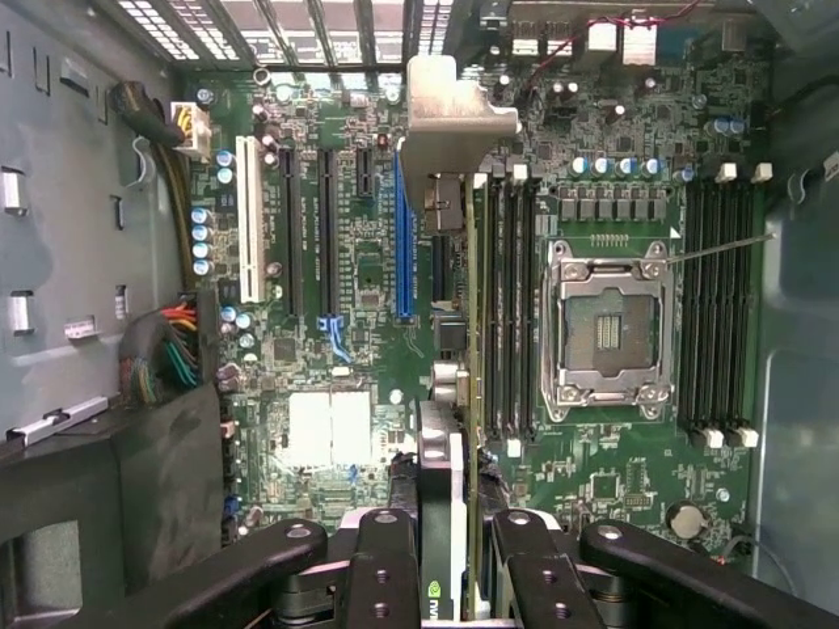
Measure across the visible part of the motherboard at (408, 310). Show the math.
True size: about 30.1 cm
Endpoints: (221, 315), (755, 302)
Size in pixels = sqrt((755 - 221)^2 + (315 - 302)^2) = 534 px
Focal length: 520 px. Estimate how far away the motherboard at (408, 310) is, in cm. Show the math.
Depth = focal length * true size / size in pixels = 520 * 30.1 / 534 = 29.3 cm
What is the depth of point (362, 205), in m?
0.282
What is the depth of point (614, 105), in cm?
28.1
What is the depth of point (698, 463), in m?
0.304
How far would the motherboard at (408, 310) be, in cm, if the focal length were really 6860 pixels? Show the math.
Depth = focal length * true size / size in pixels = 6860 * 30.1 / 534 = 386.7 cm
